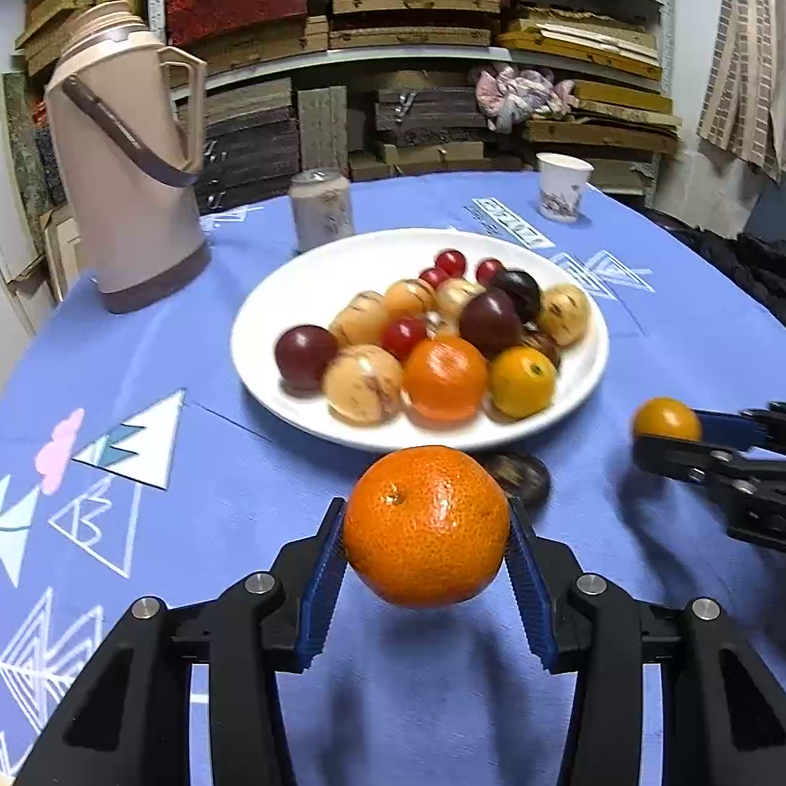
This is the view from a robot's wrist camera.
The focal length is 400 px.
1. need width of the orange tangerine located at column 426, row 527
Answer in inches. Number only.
1.8
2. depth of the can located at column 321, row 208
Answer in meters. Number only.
0.355
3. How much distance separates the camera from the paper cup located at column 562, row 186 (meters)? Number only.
0.435
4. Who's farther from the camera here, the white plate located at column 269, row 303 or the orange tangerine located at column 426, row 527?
white plate
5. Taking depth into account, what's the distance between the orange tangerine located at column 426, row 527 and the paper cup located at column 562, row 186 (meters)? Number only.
0.493
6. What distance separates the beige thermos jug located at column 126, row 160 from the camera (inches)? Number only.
9.9
